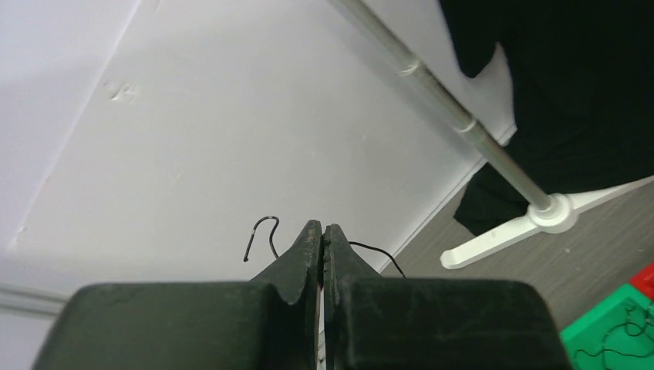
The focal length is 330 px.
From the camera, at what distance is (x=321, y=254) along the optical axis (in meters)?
0.106

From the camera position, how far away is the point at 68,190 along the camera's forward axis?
17.92 inches

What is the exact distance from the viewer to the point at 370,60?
0.488 metres

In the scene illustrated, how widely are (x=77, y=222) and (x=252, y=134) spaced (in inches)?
11.22

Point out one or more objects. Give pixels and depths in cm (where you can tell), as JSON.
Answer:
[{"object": "back wall", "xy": [193, 115], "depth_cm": 45.5}, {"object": "black cable", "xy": [371, 248]}]

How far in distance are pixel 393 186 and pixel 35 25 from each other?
0.543m

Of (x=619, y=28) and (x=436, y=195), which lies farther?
(x=436, y=195)

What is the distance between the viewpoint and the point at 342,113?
0.518 m

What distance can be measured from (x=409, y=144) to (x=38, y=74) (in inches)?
20.50

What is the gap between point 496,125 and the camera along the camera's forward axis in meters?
0.606

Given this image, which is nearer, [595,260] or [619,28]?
[619,28]

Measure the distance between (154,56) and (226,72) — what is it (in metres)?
0.086

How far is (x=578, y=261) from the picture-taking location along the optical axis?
451mm

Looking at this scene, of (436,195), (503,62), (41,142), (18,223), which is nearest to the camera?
(41,142)

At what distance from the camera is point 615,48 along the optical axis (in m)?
0.386

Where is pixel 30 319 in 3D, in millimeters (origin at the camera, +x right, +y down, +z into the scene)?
(-459, 205, 512)

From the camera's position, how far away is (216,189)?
1.709 ft

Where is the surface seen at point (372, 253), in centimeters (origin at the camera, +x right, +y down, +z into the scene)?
(9.6, 14.0, 69.7)
